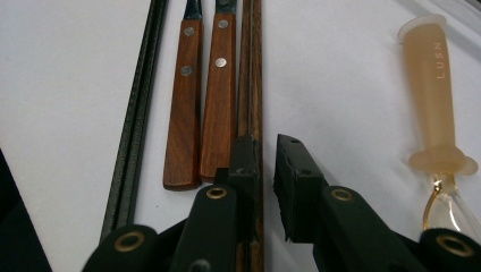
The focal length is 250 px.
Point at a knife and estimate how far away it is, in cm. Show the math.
Location: (219, 111)
Edge pixels: (206, 89), (235, 92)
Size in pixels = sqrt((235 - 206)^2 + (92 - 89)^2) = 29 px
Physical size: about 1.5 cm
Depth = focal length * physical size / size in pixels = 250 * 1.5 / 29 = 12.9 cm
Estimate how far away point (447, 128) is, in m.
0.11
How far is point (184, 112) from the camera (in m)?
0.12
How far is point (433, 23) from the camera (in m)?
0.12
